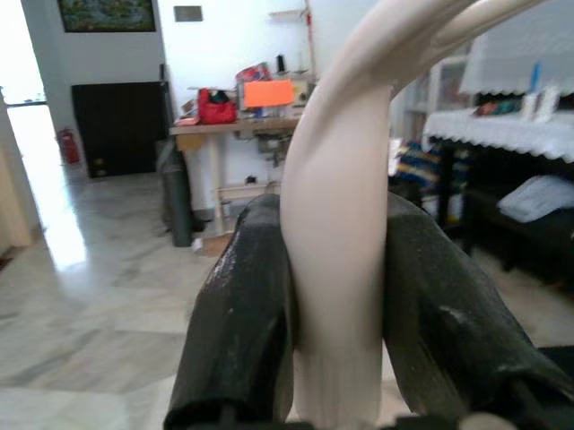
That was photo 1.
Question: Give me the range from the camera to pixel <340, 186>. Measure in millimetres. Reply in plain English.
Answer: The camera's distance to pixel <340, 186> comes out to 63mm.

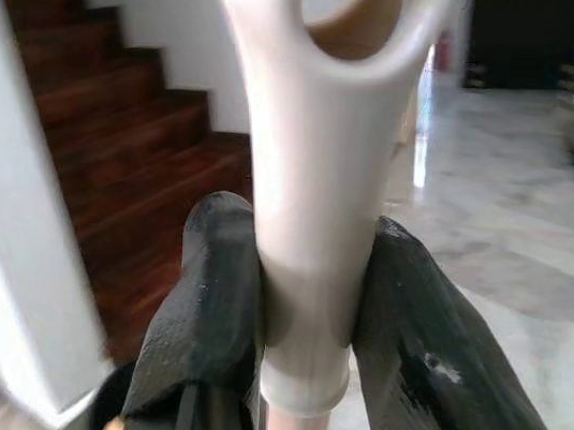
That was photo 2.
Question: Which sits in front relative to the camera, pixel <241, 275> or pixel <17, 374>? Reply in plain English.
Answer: In this photo, of pixel <241, 275> and pixel <17, 374>, the one closer to the camera is pixel <241, 275>.

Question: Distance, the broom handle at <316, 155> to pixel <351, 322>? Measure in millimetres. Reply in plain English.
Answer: The broom handle at <316, 155> and pixel <351, 322> are 38mm apart.

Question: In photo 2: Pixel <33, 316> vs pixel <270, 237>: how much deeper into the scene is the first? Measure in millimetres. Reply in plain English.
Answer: With pixel <270, 237> set to zero depth, pixel <33, 316> sits at 745mm.

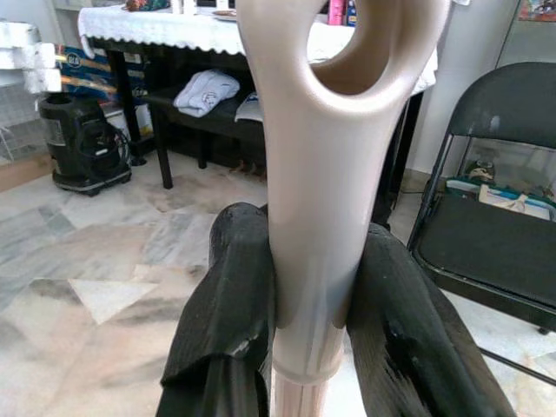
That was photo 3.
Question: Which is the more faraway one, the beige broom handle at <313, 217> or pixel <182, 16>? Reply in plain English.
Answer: Ranking the beige broom handle at <313, 217> and pixel <182, 16> by depth, the farther comes out as pixel <182, 16>.

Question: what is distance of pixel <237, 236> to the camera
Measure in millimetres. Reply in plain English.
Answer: Pixel <237, 236> sits 79mm from the camera.

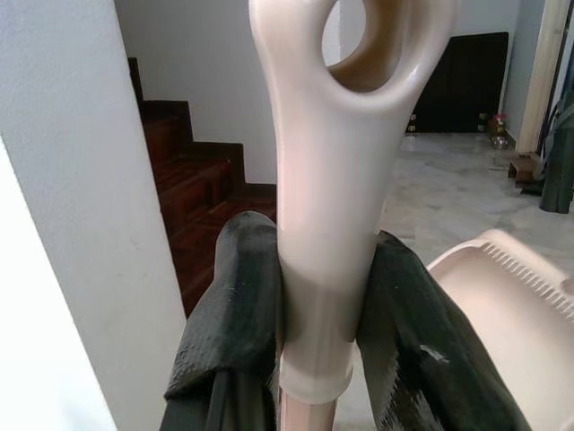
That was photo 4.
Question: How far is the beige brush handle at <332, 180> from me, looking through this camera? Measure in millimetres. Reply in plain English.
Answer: Along the camera's viewing axis, the beige brush handle at <332, 180> is 62mm out.

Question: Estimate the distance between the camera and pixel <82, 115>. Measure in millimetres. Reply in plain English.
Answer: From the lens, pixel <82, 115> is about 328mm away.

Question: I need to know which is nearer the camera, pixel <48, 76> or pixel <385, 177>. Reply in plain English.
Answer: Between pixel <48, 76> and pixel <385, 177>, the one that comes first in depth is pixel <385, 177>.

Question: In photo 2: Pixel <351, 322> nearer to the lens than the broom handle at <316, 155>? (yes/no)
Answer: no

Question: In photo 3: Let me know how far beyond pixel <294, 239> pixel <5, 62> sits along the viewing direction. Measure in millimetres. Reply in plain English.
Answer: Depth-wise, pixel <5, 62> exceeds pixel <294, 239> by 1361mm.

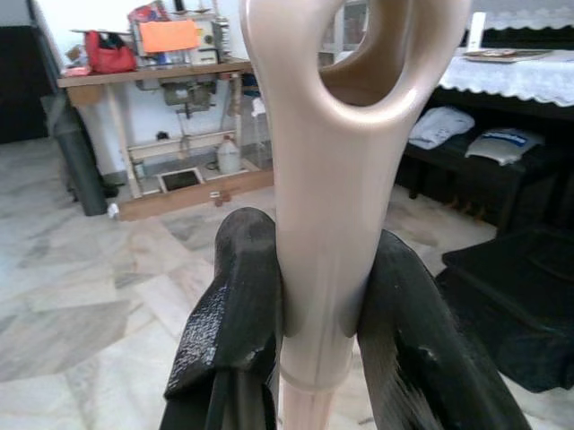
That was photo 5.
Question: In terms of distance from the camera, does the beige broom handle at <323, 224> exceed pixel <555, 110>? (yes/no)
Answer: no

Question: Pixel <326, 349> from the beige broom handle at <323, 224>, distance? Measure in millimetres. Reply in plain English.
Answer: The segment joining pixel <326, 349> and the beige broom handle at <323, 224> has a length of 39mm.

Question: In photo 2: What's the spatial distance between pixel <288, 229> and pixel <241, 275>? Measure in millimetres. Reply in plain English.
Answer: Measured in 3D, the distance from pixel <288, 229> to pixel <241, 275> is 11mm.

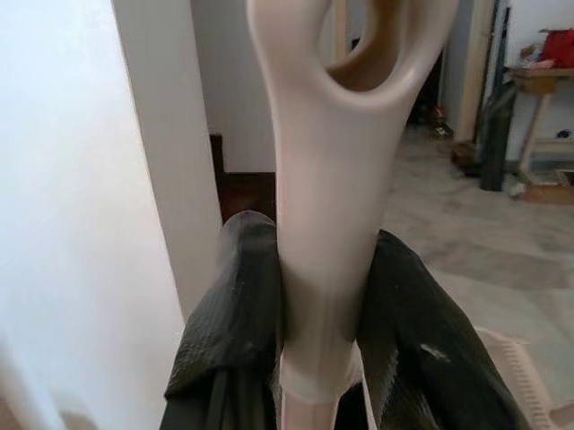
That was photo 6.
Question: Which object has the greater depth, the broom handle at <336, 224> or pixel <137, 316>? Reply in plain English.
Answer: When the broom handle at <336, 224> and pixel <137, 316> are compared by camera distance, the farther is pixel <137, 316>.

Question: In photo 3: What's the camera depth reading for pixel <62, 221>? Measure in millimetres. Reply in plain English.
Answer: Relative to the camera, pixel <62, 221> sits at a depth of 1347mm.

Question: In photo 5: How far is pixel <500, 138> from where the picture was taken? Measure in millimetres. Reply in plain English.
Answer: The distance between the lens and pixel <500, 138> is 1194mm.

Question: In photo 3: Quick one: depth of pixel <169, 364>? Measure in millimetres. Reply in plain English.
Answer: Pixel <169, 364> sits 61mm from the camera.

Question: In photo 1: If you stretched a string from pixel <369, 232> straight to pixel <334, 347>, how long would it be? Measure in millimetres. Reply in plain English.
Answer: The distance of pixel <369, 232> from pixel <334, 347> is about 26mm.

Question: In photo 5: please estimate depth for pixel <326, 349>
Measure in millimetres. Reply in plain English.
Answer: From the lens, pixel <326, 349> is about 88mm away.

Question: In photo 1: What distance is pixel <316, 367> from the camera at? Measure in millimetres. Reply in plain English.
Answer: From the lens, pixel <316, 367> is about 78mm away.

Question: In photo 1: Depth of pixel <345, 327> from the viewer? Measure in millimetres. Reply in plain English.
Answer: Looking through the camera, pixel <345, 327> is about 72mm away.

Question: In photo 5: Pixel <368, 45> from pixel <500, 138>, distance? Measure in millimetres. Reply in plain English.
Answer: The Euclidean distance from pixel <368, 45> to pixel <500, 138> measures 1333mm.

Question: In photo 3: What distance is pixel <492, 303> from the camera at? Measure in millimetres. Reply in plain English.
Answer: The depth of pixel <492, 303> is 644mm.

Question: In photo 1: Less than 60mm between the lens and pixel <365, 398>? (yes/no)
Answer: no

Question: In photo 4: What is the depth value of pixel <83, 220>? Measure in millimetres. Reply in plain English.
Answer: Pixel <83, 220> lies at roughly 340mm from the camera.

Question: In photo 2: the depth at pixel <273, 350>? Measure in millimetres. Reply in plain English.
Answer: The camera sees pixel <273, 350> at a depth of 87mm.

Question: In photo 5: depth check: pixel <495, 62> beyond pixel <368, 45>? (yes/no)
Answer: yes

